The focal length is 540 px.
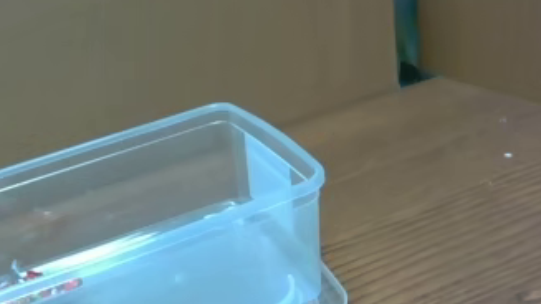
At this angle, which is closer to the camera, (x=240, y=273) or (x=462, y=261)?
(x=240, y=273)

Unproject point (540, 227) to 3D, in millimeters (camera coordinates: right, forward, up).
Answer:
(197, 441, -57)

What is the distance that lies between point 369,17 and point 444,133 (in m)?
0.190

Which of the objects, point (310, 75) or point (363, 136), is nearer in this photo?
point (363, 136)

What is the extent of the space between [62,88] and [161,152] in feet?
0.564

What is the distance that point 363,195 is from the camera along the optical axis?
51.6 centimetres

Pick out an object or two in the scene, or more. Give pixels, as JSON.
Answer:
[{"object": "bin", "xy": [192, 222]}]

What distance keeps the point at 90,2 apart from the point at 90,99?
0.106 metres

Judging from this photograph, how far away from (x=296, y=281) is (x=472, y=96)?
42.2 centimetres

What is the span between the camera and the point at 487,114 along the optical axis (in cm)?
64.2

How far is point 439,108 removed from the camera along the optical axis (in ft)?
2.223

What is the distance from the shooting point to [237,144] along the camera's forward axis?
472 mm

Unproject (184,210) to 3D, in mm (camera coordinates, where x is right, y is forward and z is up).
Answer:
(-82, 502, -56)

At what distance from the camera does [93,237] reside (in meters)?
0.473

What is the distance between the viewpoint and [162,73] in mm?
609

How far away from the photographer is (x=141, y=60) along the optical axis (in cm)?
59.3

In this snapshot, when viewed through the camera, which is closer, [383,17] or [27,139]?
[27,139]

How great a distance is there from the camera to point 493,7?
2.151 ft
